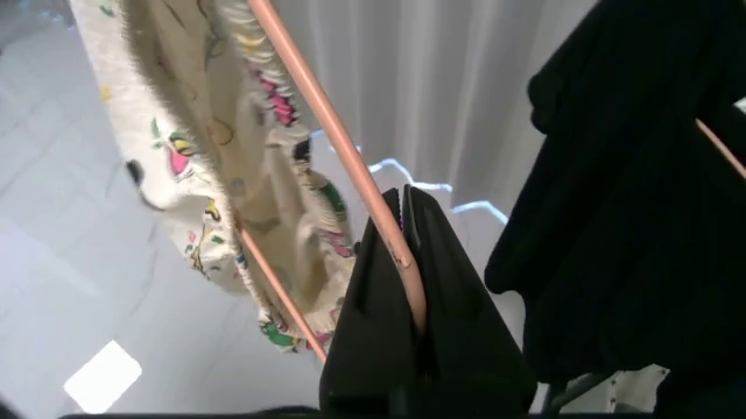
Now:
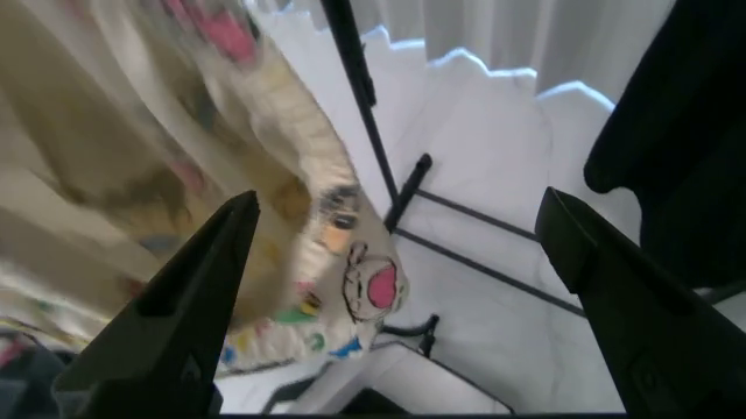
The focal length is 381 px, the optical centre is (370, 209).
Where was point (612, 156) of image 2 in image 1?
[494, 273]
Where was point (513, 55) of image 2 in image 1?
[434, 171]
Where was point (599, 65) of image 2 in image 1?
[500, 190]
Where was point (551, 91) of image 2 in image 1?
[465, 206]
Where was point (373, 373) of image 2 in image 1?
out of view
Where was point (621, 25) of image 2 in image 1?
[514, 163]
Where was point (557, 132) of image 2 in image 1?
[467, 240]
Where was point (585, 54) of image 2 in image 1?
[489, 179]
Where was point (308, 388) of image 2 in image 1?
out of view
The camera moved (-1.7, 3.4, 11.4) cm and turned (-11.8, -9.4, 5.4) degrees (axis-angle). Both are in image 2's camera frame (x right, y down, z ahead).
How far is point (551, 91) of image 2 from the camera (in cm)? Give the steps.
Same point in image 1: (465, 206)
Lens distortion: small
Corrected for the turn = (465, 206) rotated by (11.8, 9.4, -5.4) degrees = (534, 111)
Shift in y = 111 - 91 = 20 px
Pixels from centre = 111 - 209 = -98 px
Depth = (focal length · move down - pixels from centre · move ahead) / shift = (381 · 3.4 - (-98) · 11.4) / 20 = (1295.4 - (-1117.2)) / 20 = 2412.6 / 20 = 120.6 cm
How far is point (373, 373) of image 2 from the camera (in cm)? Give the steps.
Same point in image 1: out of view, so can't triangulate
Depth by eye ≈ 72.1 cm
